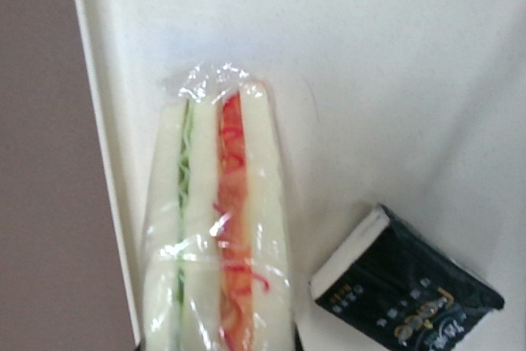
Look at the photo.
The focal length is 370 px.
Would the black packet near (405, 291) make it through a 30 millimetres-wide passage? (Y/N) N
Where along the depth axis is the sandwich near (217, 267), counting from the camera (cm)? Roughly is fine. Estimated at 12 centimetres.
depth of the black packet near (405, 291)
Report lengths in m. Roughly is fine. 0.16 metres or so.
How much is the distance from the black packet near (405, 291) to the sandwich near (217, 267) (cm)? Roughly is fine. They're about 9 centimetres apart.
